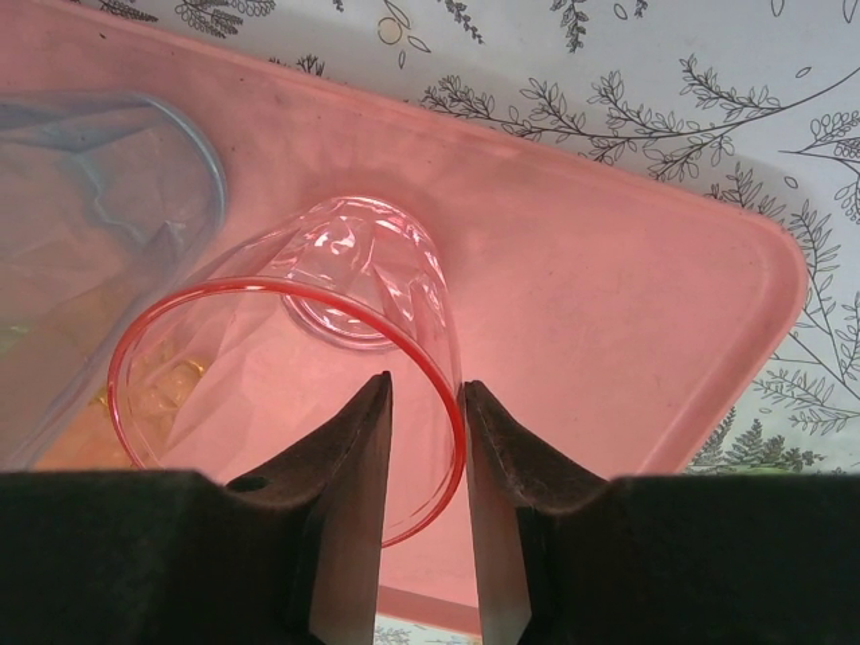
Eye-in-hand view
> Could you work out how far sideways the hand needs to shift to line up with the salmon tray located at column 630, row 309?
Right 76 millimetres.
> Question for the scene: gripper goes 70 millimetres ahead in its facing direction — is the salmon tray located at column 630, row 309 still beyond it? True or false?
False.
